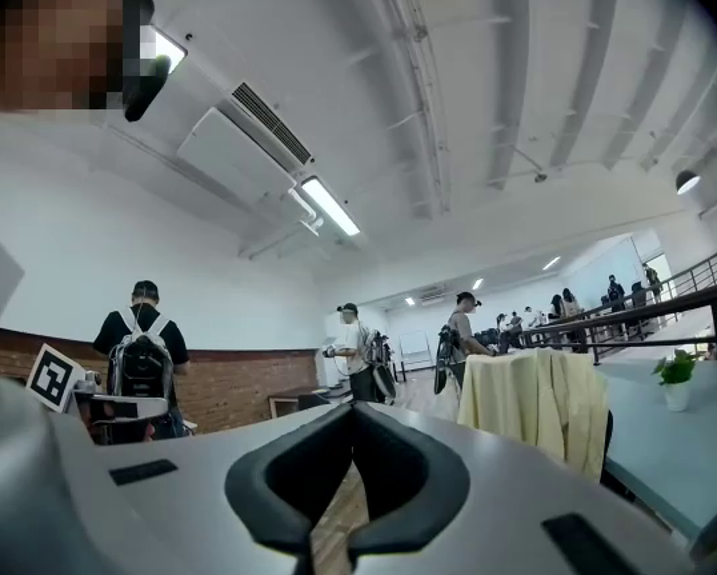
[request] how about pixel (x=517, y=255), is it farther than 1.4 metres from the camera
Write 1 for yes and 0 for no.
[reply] 1
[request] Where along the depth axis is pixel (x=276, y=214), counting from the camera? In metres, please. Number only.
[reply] 2.76
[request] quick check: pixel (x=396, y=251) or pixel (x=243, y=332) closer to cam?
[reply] pixel (x=243, y=332)
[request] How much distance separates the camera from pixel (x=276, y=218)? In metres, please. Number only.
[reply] 2.84
